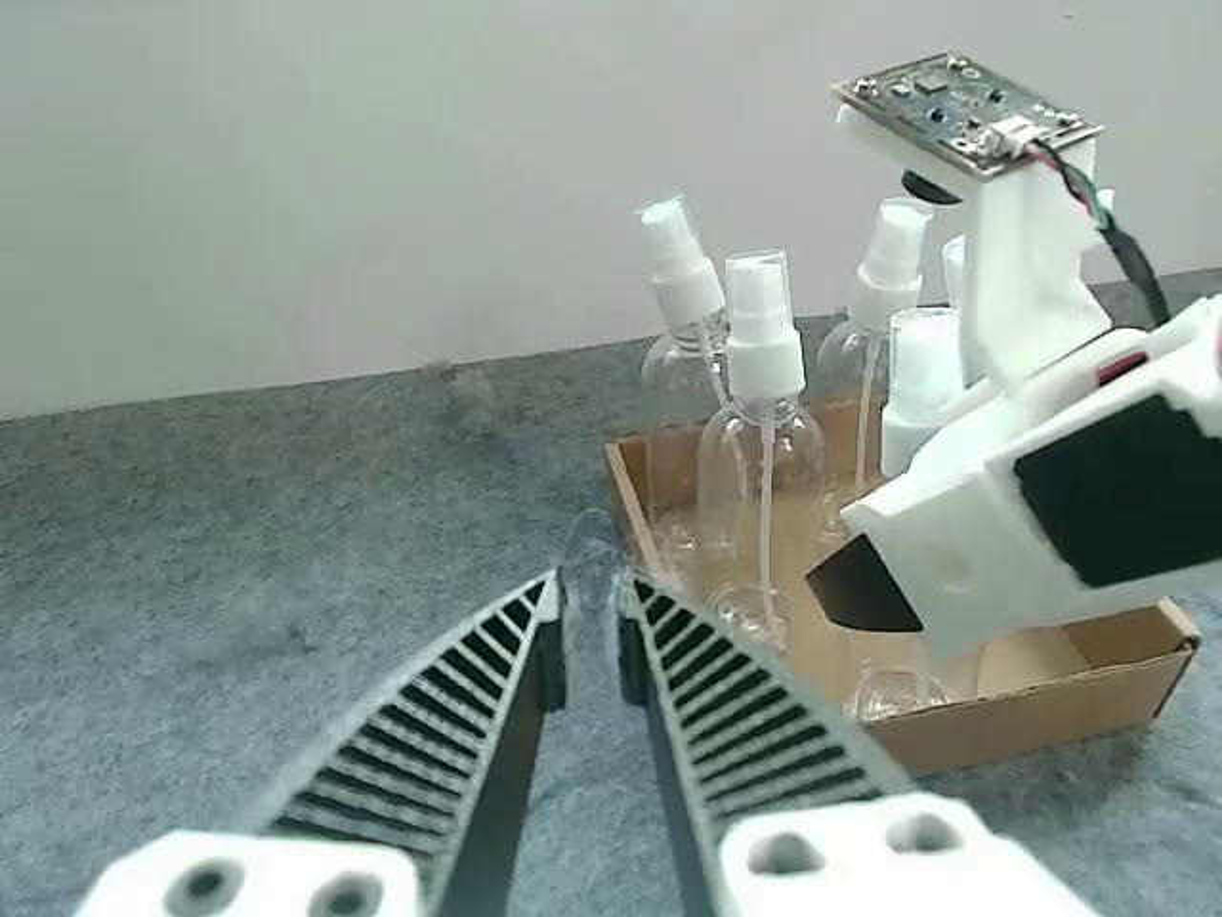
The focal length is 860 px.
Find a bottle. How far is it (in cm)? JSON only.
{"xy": [760, 457], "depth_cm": 27.2}
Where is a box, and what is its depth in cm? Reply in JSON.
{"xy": [1100, 677], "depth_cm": 25.7}
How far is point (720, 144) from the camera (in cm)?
44.9
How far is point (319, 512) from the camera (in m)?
0.40
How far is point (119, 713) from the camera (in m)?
0.31
